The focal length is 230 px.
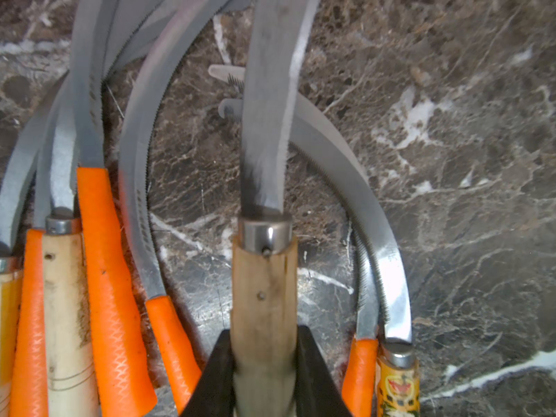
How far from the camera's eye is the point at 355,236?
0.137 meters

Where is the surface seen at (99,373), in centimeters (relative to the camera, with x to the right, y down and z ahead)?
(-10.9, 9.3, 13.6)

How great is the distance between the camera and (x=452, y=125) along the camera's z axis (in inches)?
5.05

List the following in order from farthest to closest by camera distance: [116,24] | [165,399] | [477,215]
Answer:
[165,399] → [477,215] → [116,24]

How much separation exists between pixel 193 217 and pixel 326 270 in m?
0.085

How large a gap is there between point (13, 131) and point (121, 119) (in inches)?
2.60

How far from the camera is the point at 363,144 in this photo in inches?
5.09

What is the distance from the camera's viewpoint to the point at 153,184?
133mm

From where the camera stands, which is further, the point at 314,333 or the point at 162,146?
the point at 314,333

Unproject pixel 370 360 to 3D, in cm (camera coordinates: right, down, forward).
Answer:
(5.4, 8.4, 14.2)

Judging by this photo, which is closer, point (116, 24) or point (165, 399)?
point (116, 24)

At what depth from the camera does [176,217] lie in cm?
13.6

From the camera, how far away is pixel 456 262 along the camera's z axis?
0.465 feet

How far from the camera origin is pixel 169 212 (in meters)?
0.136

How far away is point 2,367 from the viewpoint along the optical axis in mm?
133

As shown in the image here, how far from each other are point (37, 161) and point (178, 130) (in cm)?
8.5

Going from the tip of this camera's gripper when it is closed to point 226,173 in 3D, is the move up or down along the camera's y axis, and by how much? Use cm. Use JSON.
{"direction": "up", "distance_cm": 6.9}

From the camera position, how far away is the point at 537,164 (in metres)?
0.132

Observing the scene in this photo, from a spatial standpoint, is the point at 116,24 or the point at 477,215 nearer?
the point at 116,24

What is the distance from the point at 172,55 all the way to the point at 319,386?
0.485 ft

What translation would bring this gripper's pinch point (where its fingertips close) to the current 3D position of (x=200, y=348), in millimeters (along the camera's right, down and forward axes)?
(-47, 37, 57)

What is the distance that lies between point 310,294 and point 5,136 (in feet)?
0.662

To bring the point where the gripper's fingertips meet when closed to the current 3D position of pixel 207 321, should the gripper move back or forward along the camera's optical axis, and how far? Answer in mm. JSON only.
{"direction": "forward", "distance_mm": 53}

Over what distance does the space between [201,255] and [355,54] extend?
134mm

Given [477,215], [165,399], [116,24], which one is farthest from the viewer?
[165,399]

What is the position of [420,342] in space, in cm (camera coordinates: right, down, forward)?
(8.9, 7.8, 15.1)

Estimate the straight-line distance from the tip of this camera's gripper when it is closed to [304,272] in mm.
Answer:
53
